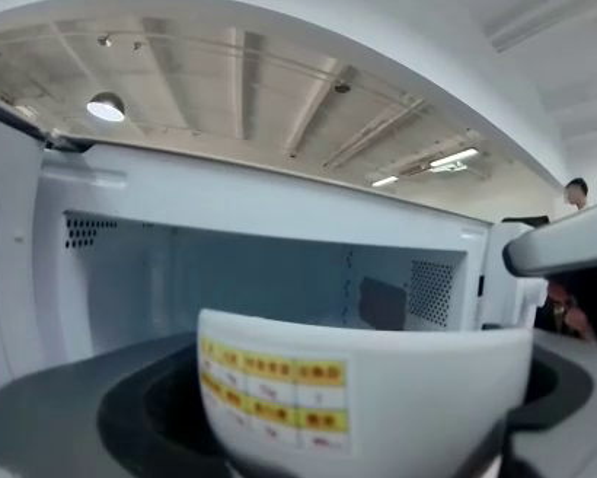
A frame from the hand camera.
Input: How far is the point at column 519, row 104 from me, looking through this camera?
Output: 161.6 centimeters.
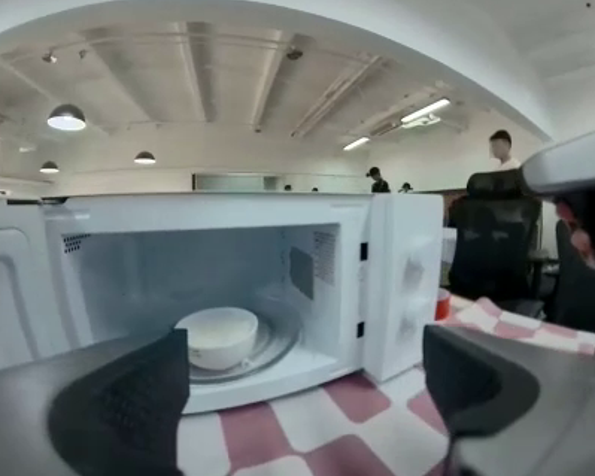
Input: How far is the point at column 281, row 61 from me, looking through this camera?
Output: 335.9 centimeters.
